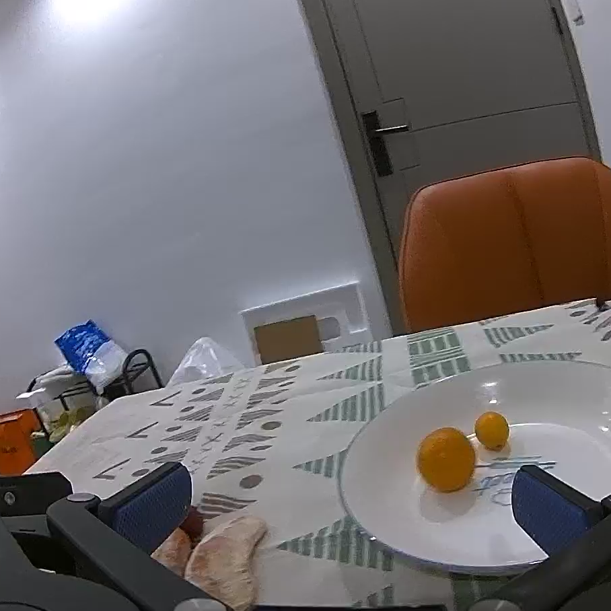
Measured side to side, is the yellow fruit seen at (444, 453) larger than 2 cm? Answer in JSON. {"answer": true}
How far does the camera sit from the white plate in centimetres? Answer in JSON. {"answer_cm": 30}
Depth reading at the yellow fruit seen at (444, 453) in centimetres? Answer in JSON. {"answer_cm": 29}
